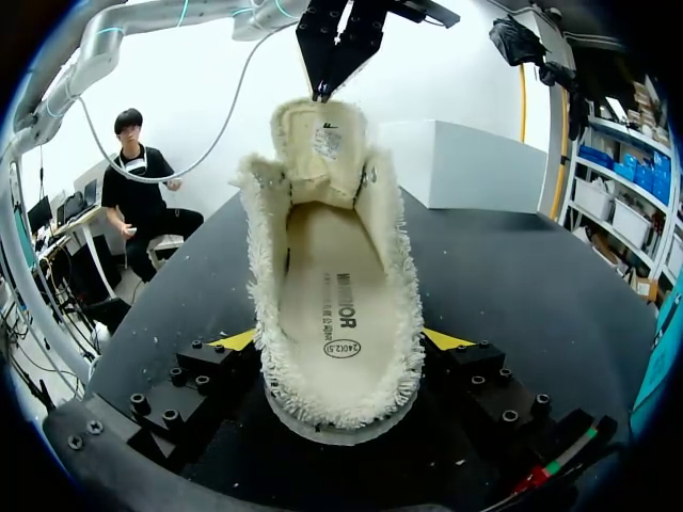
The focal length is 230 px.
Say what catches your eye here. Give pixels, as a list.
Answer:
- floppy tongue (327, 149)
- shoe (335, 267)

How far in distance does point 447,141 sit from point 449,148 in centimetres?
1.2

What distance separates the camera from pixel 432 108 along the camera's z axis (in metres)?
1.18

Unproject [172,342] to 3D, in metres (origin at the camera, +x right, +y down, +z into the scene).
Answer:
(-0.120, 0.063, 0.116)

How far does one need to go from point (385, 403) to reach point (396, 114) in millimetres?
1517

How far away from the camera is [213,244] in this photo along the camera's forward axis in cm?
24.1

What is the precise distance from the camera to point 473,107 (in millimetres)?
1152

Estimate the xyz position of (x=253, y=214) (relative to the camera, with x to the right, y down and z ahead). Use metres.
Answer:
(-0.043, -0.018, 0.101)

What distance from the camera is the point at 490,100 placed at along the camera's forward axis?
1.11 m

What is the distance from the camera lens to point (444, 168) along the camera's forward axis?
301 mm

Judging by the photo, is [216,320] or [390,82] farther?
[390,82]

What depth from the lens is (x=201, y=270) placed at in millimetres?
195

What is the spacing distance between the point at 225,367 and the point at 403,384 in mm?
67

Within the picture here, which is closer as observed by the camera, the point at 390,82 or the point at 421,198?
the point at 421,198

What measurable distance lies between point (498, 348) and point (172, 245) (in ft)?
7.00

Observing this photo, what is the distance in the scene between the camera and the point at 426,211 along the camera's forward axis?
12.62 inches

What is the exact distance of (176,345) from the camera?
115mm

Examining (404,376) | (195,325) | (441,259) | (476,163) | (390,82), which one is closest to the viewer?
(404,376)
